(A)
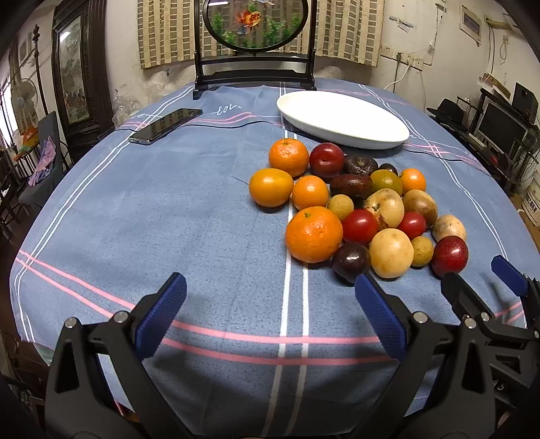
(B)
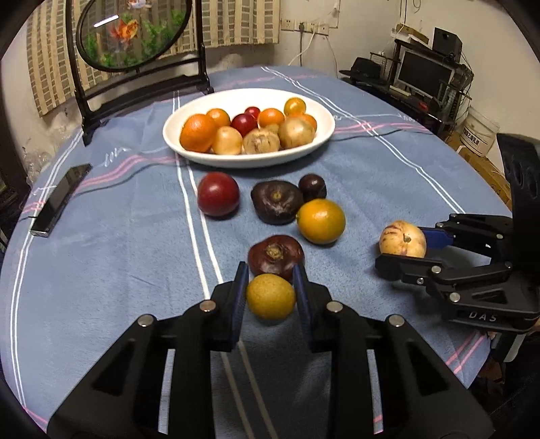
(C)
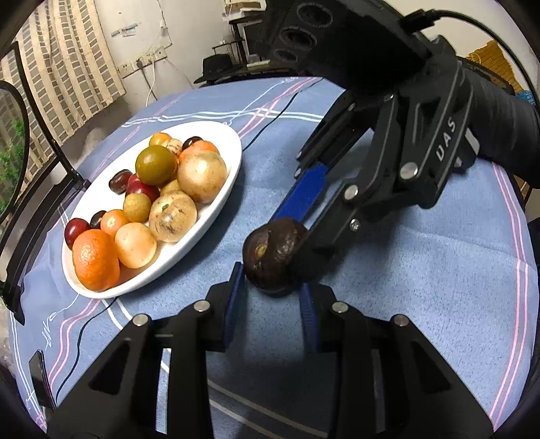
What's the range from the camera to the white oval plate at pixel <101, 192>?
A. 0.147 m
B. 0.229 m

B. 0.229 m

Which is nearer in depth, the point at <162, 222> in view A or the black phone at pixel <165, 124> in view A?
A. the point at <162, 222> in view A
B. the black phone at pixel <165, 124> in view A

A. the point at <162, 222> in view A

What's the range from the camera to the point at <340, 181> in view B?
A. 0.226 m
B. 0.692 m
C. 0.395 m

A. 0.226 m

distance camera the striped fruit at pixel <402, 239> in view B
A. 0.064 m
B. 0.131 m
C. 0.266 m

B. 0.131 m

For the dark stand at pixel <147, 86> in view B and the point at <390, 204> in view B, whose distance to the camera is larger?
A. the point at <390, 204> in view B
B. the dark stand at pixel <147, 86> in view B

B. the dark stand at pixel <147, 86> in view B

